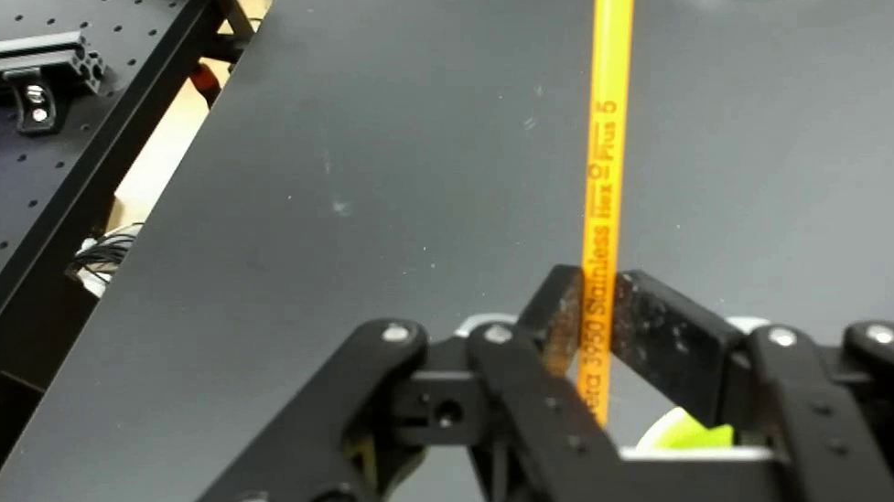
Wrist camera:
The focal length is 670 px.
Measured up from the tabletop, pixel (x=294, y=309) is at 0 in.
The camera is 13 in above the tabletop.
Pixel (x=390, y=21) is 0 in above the tabletop.
